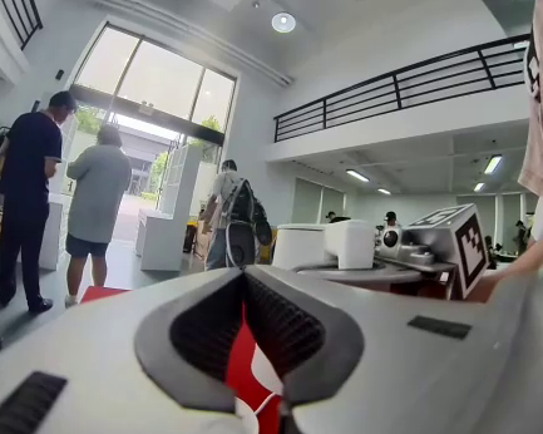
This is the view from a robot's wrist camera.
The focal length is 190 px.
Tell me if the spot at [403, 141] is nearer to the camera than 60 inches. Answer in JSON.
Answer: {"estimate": false}
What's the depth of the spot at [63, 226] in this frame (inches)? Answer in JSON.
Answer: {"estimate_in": 46.5}
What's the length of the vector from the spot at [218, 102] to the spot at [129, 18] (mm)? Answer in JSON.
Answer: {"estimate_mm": 2404}
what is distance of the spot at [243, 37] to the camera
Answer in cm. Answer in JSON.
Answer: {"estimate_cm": 281.0}
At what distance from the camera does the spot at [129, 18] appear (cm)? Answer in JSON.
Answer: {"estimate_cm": 149.9}
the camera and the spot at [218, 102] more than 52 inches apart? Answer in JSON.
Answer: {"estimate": true}
